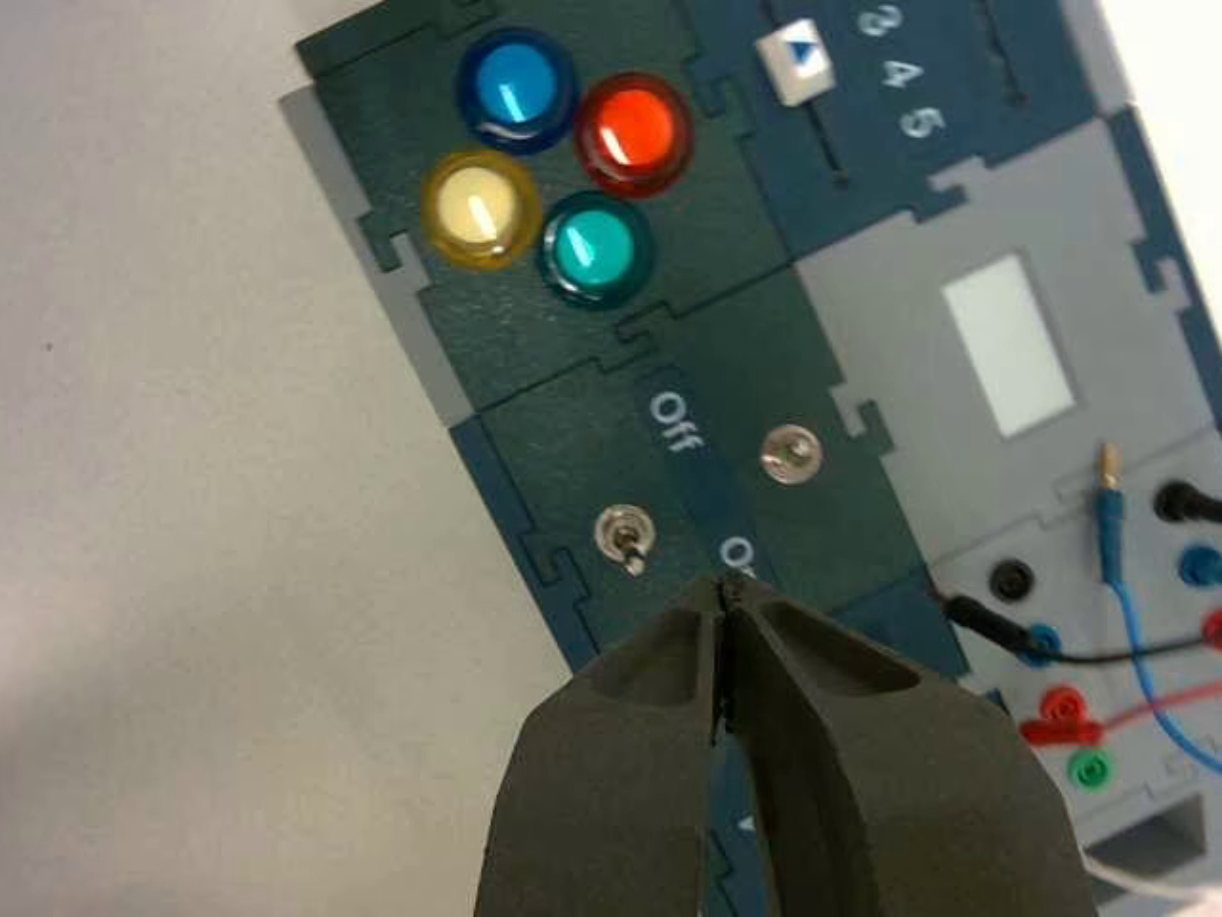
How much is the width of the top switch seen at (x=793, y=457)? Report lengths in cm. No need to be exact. 2
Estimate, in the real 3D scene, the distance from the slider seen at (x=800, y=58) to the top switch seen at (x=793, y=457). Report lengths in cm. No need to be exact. 11
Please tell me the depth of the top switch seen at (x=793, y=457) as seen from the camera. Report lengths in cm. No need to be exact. 24
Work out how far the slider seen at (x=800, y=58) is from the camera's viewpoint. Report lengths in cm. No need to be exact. 21
